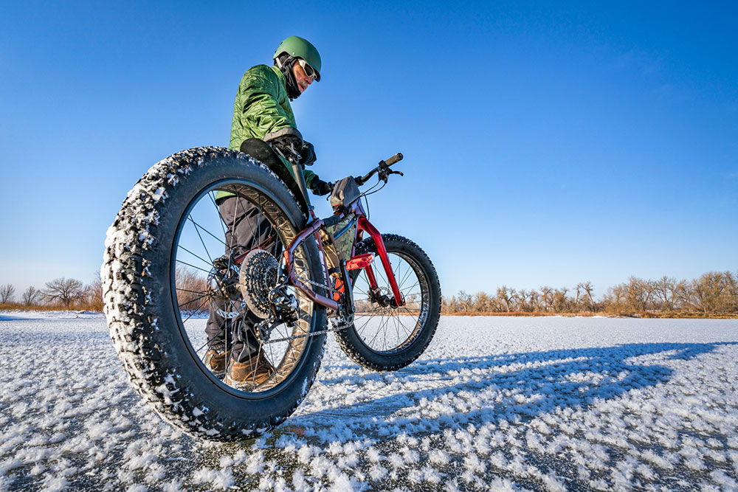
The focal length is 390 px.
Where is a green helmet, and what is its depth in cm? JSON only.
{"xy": [300, 52], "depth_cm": 226.0}
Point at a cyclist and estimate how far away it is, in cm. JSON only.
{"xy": [240, 213], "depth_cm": 184.4}
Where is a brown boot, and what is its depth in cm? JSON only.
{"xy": [250, 372], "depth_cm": 165.7}
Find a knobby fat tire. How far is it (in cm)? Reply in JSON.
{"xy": [156, 306], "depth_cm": 100.6}
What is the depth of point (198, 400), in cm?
103.6
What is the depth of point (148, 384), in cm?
97.8
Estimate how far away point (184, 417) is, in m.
1.013
